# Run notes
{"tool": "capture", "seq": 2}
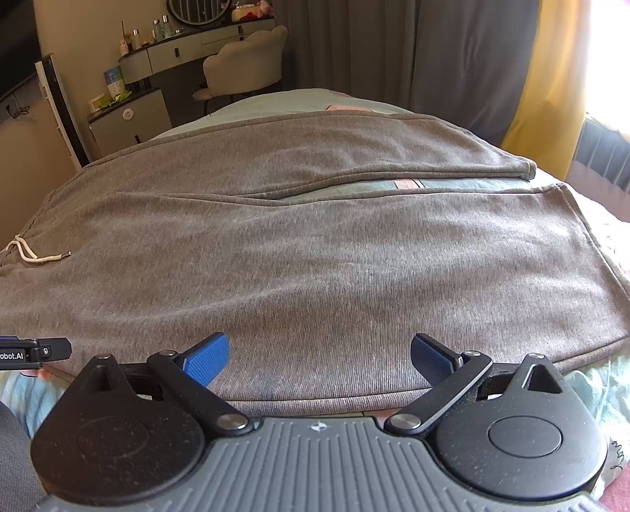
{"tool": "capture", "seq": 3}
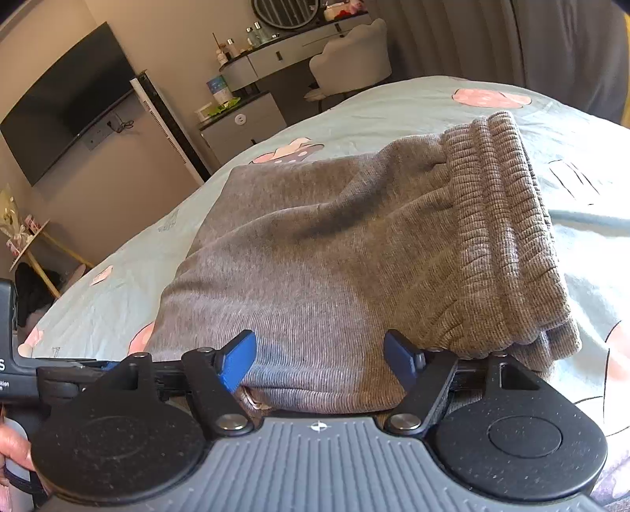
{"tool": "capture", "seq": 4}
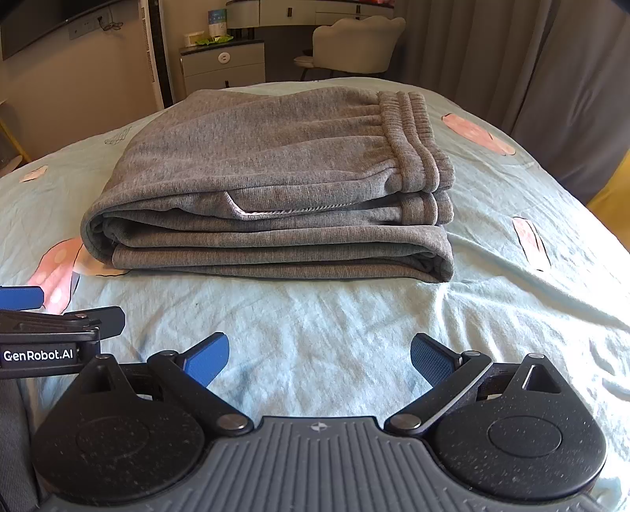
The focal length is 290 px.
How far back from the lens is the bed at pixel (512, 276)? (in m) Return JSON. {"answer_m": 0.219}
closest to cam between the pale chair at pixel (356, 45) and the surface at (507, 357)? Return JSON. {"answer": "surface at (507, 357)"}
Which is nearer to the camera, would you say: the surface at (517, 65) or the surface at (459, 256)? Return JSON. {"answer": "surface at (459, 256)"}
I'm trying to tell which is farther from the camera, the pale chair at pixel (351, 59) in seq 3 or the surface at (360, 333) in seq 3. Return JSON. {"answer": "pale chair at pixel (351, 59) in seq 3"}
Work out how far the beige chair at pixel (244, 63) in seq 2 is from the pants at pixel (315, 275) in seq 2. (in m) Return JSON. {"answer_m": 1.253}
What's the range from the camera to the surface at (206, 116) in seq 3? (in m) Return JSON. {"answer_m": 1.360}
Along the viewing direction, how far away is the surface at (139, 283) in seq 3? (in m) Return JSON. {"answer_m": 0.345}
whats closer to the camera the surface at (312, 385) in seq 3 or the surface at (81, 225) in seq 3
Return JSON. {"answer": "surface at (312, 385) in seq 3"}
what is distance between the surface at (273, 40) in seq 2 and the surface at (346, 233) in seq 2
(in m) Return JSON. {"answer_m": 1.505}
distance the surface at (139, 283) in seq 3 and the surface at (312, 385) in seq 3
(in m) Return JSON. {"answer_m": 0.325}
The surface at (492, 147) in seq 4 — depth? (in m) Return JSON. {"answer_m": 0.420}
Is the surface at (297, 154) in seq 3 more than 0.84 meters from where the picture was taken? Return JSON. {"answer": false}
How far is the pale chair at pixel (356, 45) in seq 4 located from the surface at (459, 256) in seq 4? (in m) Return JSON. {"answer_m": 1.210}
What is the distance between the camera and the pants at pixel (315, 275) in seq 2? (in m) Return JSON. {"answer_m": 0.237}
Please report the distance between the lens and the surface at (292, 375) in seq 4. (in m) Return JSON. {"answer_m": 0.166}
